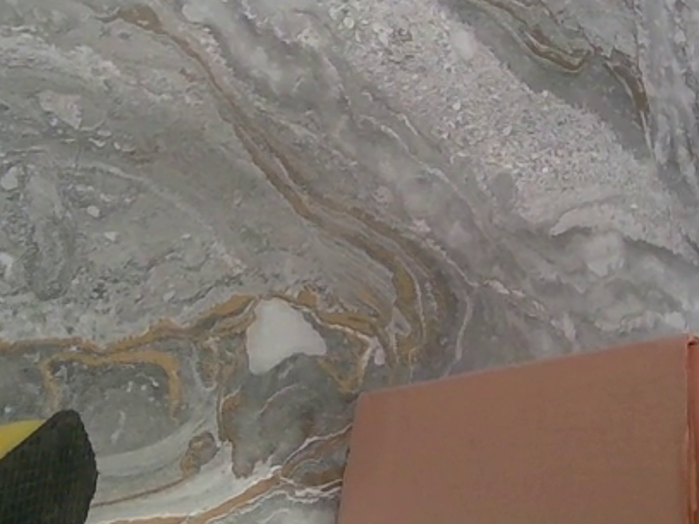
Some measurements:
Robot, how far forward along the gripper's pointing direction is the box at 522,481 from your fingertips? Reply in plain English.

Along the gripper's pointing direction, the box at 522,481 lies ahead of the fingertips by 0.6 in.

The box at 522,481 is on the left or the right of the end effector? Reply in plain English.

With respect to the fingers, the box at 522,481 is located on the right.

